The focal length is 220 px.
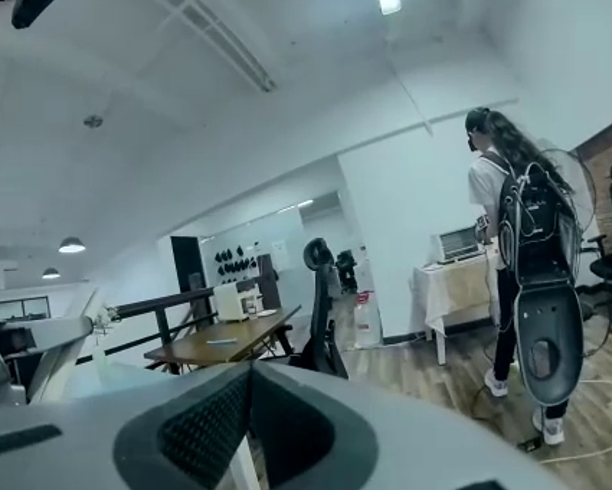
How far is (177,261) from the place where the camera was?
4.035 metres

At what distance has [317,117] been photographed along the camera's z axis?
243.6 centimetres

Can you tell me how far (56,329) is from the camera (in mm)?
113

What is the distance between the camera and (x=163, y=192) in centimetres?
310.1

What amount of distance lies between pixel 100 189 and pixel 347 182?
4584 mm

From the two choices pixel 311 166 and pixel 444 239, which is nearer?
pixel 444 239

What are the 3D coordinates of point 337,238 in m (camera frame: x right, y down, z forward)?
(0.700, -0.144, 4.881)

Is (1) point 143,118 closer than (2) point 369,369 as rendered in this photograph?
No

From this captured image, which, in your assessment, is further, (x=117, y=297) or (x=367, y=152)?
(x=117, y=297)

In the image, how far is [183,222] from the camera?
3.042 metres

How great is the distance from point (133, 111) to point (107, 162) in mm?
1252

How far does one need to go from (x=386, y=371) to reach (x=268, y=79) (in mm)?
3441

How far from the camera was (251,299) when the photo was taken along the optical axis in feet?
4.886

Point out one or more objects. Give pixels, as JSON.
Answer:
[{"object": "backpack", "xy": [519, 238]}]

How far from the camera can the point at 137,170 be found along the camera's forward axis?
326.6cm

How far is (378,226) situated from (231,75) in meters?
2.569

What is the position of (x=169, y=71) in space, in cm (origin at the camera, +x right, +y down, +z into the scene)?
(-146.9, -211.5, 184.8)

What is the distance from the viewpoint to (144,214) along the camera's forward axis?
3.218 metres
